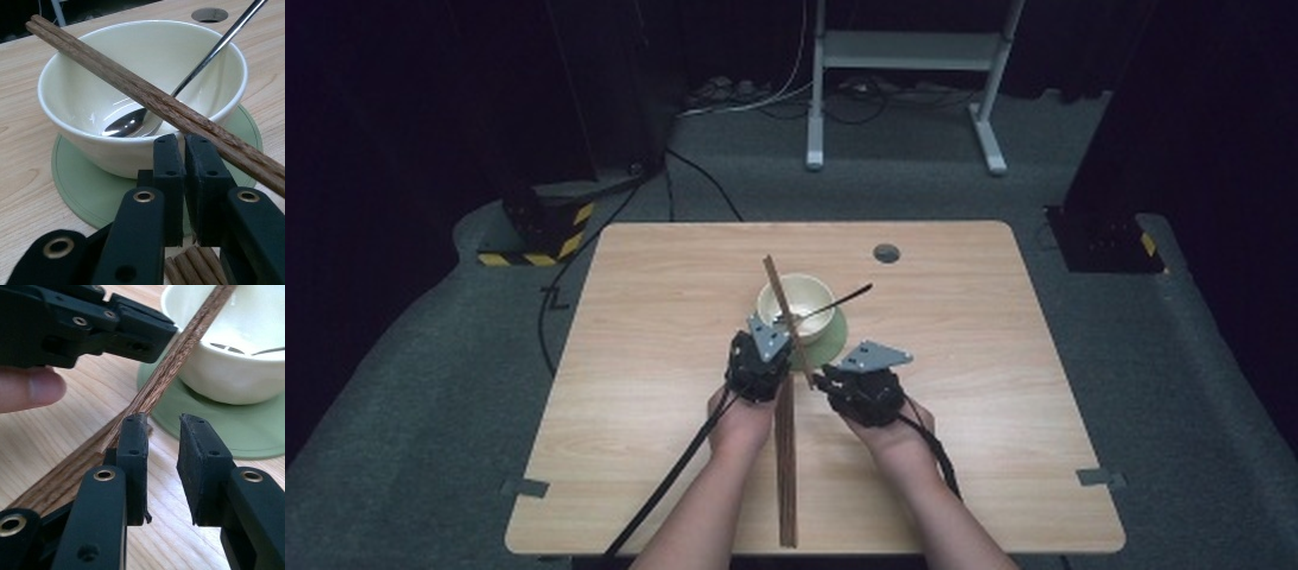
[request] The metal spoon at (x=216, y=49) and the cream bowl at (x=81, y=89): how much farther off is the second one?
[reply] 2.6cm
[request] If you measured straight from the green coaster at (x=81, y=183) to the surface at (x=43, y=185) with a ruler, what would you get?
[reply] 3.0cm
[request] Estimate how far from the lens the green coaster at (x=81, y=183) is.
[reply] 18.1cm
[request] the depth at the surface at (x=176, y=244)?
[reply] 7.4cm
